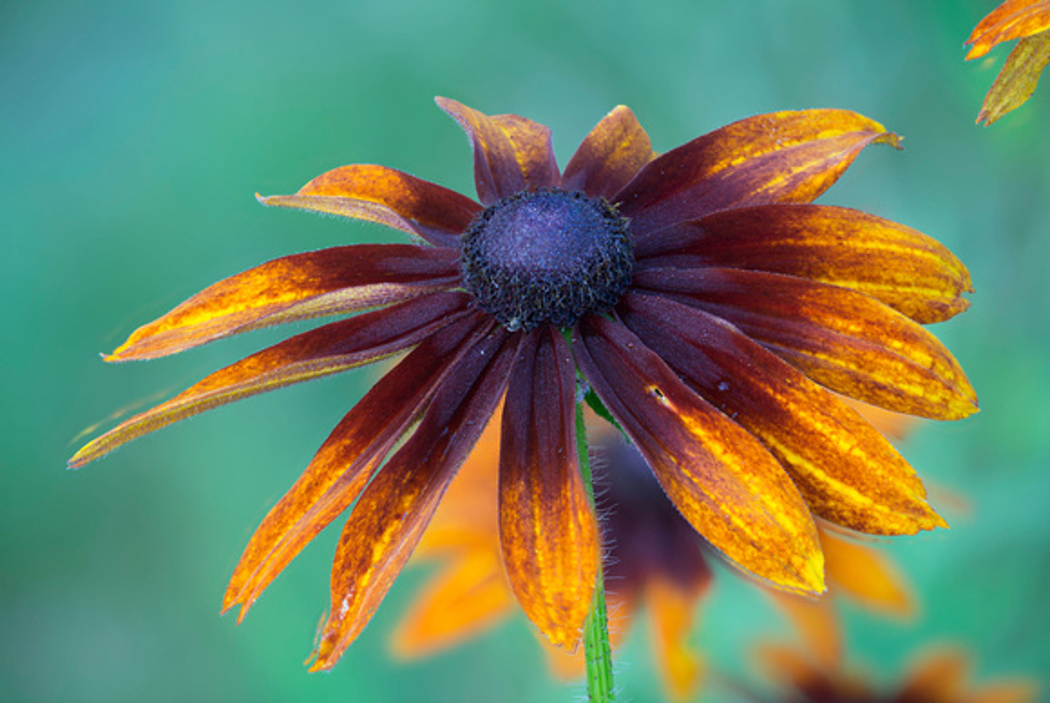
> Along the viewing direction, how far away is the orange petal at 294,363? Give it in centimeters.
14.2cm.
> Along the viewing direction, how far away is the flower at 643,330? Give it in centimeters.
14.8cm.
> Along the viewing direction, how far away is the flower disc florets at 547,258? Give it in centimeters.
14.6cm.
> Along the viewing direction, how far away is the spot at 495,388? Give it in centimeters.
14.6cm.
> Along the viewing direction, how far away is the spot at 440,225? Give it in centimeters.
17.1cm.
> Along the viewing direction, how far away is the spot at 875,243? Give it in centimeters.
14.6cm.
